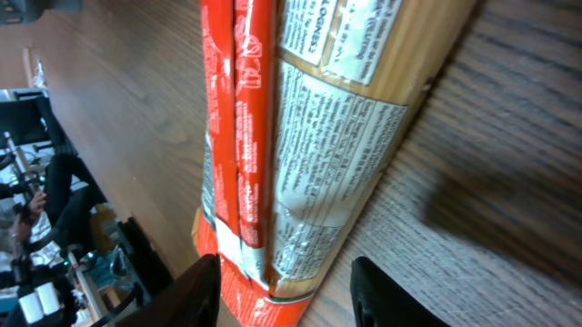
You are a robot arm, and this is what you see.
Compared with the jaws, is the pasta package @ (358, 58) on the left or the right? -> Right, no doubt.
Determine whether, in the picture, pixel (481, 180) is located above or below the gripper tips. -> Pixel (481, 180) appears above the gripper tips in the picture.
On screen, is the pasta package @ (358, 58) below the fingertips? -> No.
